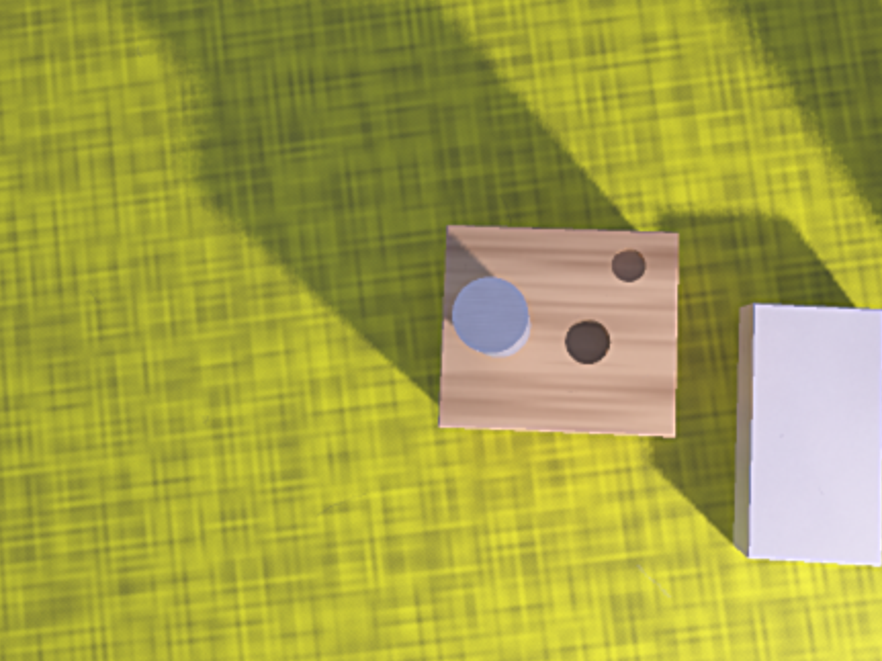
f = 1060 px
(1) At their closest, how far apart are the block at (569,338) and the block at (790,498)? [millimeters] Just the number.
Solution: 31
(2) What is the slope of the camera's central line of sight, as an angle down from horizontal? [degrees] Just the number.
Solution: 84
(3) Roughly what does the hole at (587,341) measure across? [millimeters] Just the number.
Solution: 15
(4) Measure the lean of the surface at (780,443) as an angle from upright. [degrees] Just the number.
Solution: 90
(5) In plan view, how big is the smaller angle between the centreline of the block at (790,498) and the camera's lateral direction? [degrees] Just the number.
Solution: 87
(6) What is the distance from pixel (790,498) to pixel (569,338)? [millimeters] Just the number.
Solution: 98
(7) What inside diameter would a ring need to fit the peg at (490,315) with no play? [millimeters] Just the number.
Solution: 21
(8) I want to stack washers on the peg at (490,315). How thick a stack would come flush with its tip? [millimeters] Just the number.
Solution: 58
